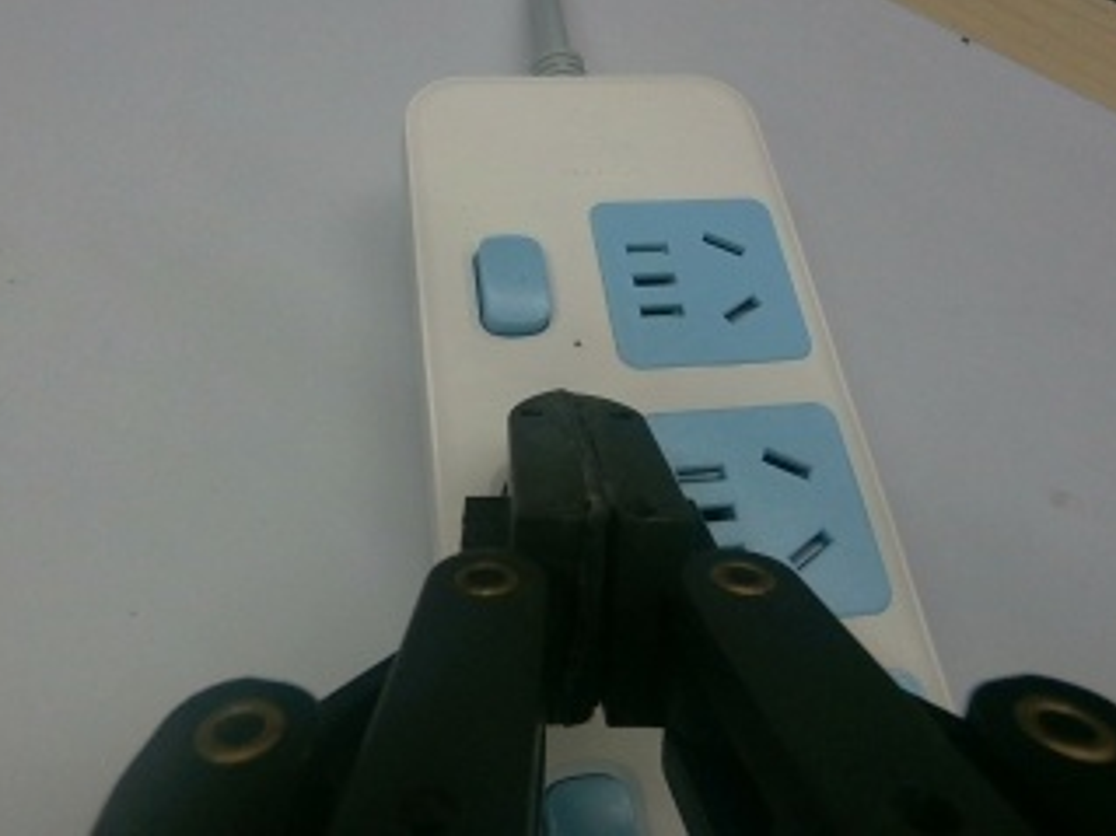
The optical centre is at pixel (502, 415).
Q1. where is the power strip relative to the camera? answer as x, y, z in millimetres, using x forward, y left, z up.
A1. (129, -19, 22)

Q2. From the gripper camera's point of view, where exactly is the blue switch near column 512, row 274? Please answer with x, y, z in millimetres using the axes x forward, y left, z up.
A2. (125, -2, 23)

